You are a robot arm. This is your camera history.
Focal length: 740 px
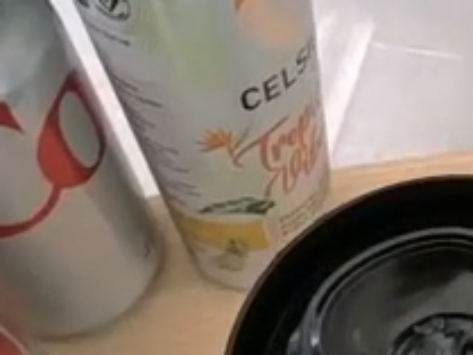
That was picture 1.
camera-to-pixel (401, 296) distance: 9cm
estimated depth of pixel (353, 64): 39cm
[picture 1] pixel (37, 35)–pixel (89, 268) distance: 8cm
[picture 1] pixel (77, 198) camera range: 22cm
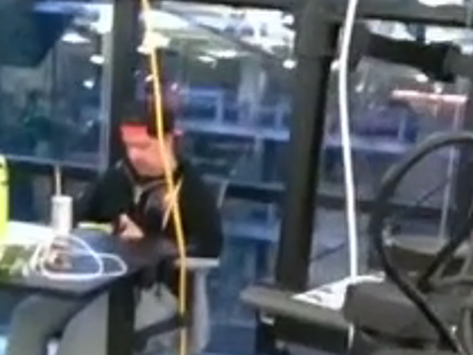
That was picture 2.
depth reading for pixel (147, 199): 278cm
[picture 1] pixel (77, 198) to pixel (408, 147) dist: 18cm
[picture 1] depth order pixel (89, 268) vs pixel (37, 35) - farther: pixel (89, 268)
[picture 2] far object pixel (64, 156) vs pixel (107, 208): pixel (64, 156)
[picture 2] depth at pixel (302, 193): 110cm
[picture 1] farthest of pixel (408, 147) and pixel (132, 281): pixel (408, 147)
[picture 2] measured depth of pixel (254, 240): 317cm
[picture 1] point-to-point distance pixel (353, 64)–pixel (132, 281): 18cm
